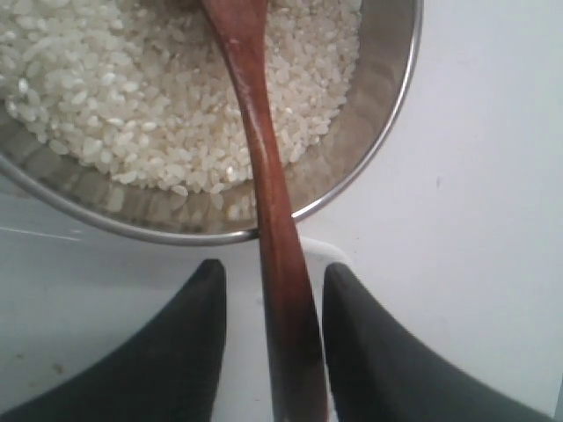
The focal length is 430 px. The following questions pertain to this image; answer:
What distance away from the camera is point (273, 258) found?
10.5 cm

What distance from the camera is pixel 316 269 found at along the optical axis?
212 millimetres

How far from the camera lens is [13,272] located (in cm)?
14.7

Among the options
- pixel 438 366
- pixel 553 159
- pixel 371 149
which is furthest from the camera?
pixel 553 159

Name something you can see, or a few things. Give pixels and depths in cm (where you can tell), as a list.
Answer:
- bowl [383,132]: 14.9 cm
- spoon [251,105]: 10.7 cm
- rice [106,88]

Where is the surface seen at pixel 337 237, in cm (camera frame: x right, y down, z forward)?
(2.9, 2.4, 21.9)

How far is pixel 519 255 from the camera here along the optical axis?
12.08 inches

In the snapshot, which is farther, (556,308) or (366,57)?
(556,308)

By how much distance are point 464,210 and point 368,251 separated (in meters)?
0.081

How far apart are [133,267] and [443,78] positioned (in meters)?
0.198

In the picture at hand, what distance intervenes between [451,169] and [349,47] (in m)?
0.127

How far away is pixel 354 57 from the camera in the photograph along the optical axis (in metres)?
0.171

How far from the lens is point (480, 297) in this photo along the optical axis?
0.939ft

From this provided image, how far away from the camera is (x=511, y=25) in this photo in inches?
11.18

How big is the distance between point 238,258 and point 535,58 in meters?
0.253

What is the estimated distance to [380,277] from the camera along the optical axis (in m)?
0.237

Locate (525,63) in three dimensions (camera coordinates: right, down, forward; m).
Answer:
(0.166, -0.085, 0.295)

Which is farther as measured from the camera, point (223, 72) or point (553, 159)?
point (553, 159)
